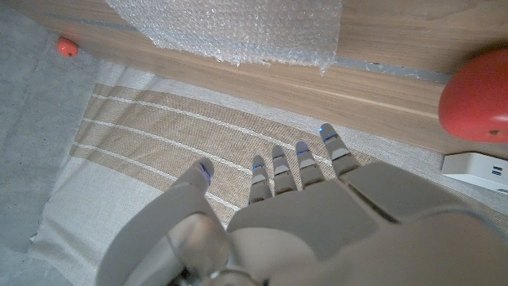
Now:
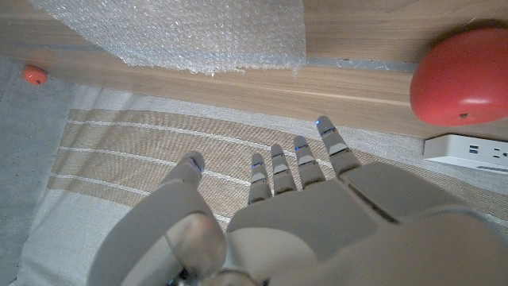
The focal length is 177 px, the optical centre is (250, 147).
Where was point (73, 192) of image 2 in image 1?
[92, 162]
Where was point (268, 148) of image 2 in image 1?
[281, 143]
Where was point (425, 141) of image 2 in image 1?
[444, 157]
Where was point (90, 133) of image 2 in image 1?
[112, 109]
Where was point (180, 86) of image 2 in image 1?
[203, 73]
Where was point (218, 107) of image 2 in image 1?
[236, 98]
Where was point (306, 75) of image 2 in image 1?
[332, 75]
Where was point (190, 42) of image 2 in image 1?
[222, 30]
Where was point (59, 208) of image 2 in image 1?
[79, 175]
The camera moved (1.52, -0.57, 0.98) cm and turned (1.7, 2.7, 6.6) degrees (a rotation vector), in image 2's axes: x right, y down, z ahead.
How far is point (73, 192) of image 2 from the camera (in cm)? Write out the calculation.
In image 1: (92, 162)
Lens distortion: small
Corrected for the turn = (92, 162) rotated by (-1.7, -2.7, -6.6) degrees = (79, 188)
Disparity in x = 79 − 73 = 6 px, too small to triangulate
Depth ≈ 70.6 cm
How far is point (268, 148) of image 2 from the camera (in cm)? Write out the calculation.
In image 1: (281, 143)
Lens distortion: small
Corrected for the turn = (281, 143) rotated by (-1.7, -2.7, -6.6) degrees = (272, 145)
Disparity in x = 272 − 268 = 4 px, too small to triangulate
Depth ≈ 50.8 cm
